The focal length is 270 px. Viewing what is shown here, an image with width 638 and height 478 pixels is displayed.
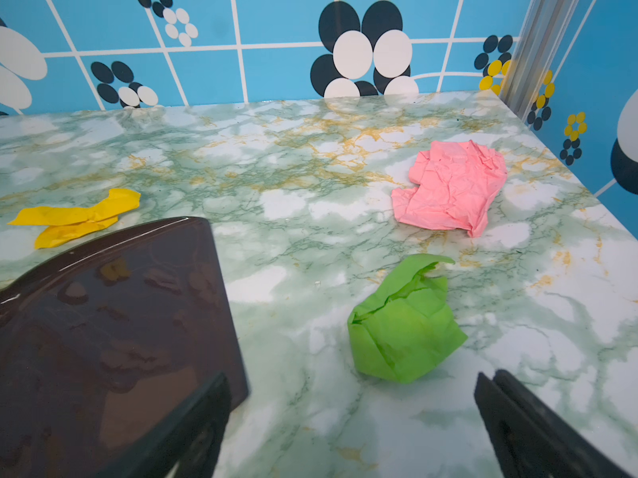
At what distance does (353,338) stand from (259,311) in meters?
0.072

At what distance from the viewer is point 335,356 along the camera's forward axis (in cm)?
17.2

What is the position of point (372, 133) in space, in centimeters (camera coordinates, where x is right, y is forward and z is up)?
(7.1, 33.3, 12.7)

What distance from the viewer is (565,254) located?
191 millimetres

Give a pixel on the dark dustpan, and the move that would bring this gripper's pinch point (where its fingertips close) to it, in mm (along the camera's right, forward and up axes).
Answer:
(99, 323), offset (-159, 114, -5)

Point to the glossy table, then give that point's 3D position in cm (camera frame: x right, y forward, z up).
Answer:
[328,136], at (1.5, 33.7, 12.2)

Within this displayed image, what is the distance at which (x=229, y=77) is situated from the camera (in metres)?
0.397

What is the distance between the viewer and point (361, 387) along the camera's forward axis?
159 millimetres

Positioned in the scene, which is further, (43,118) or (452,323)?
(43,118)

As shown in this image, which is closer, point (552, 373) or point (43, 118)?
point (552, 373)

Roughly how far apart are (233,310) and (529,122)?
18.77 inches

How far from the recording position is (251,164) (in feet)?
1.037

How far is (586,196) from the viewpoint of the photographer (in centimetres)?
22.6

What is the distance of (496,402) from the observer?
0.073 meters

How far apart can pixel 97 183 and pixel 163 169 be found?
2.51 inches

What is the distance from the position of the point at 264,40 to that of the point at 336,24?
3.82 inches

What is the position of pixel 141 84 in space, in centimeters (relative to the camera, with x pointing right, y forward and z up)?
(-24.2, 41.1, 20.3)

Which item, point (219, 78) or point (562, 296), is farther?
point (219, 78)

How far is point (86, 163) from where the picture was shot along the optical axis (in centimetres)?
34.8
